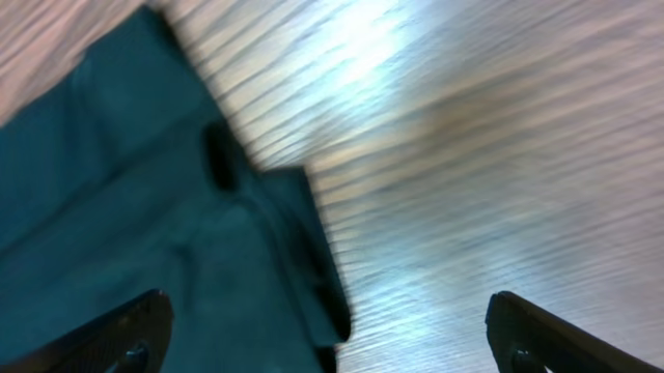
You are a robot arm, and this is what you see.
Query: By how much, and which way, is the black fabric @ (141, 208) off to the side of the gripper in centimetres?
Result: left by 11.4 centimeters
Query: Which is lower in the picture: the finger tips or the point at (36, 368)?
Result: the point at (36, 368)
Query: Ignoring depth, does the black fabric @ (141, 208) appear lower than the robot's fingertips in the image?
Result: no
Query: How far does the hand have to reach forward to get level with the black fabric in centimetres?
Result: 10.6 centimeters
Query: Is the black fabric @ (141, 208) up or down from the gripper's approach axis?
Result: down
